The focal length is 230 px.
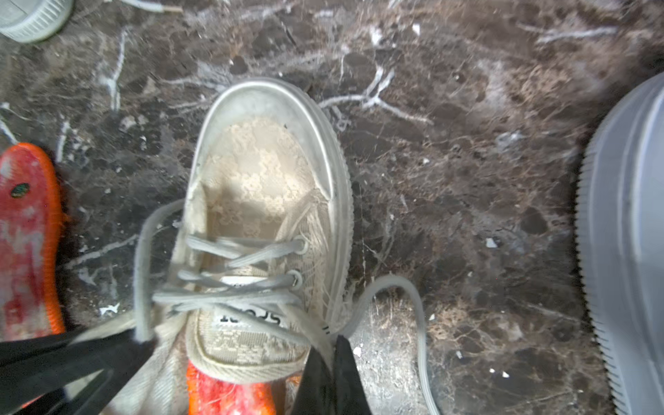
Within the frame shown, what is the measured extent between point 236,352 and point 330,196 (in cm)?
8.4

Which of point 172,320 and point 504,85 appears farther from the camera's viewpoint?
point 504,85

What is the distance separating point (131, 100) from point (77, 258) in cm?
13.9

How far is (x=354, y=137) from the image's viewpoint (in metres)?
0.179

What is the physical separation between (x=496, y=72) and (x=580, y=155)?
7.6 centimetres

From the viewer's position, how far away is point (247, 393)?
111mm

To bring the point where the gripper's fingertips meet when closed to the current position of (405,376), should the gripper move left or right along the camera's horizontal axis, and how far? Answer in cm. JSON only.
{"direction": "right", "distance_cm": 5.3}

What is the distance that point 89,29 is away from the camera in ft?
0.733

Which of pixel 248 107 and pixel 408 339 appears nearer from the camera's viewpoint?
pixel 248 107

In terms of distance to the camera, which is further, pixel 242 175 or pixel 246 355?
pixel 242 175

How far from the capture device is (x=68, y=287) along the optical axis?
0.203 meters

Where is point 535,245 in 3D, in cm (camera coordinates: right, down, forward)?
(13.8, 2.0, 15.5)

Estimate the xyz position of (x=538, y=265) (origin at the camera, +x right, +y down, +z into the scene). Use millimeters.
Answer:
(140, 32, 154)

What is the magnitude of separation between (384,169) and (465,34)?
112 millimetres

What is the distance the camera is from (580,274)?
0.485ft

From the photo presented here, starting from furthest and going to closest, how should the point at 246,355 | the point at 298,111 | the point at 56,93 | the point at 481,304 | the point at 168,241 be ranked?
the point at 56,93 > the point at 168,241 > the point at 481,304 > the point at 298,111 > the point at 246,355

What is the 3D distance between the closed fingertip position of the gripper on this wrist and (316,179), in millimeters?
77

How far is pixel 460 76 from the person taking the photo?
171 millimetres

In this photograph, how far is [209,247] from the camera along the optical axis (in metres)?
0.115

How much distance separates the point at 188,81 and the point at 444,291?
0.260 metres

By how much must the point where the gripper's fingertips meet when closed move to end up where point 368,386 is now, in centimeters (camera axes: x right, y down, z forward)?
(2.7, 6.2, 6.8)

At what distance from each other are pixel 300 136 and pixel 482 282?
0.150 metres

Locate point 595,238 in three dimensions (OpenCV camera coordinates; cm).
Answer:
(15.9, 1.4, 13.8)

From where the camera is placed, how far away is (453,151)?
0.168 m

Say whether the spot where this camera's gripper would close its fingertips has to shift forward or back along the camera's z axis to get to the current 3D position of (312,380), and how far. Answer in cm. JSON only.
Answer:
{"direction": "back", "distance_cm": 2.5}

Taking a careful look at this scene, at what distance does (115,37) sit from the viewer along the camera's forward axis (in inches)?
8.60

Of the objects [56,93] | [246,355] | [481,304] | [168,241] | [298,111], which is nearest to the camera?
[246,355]
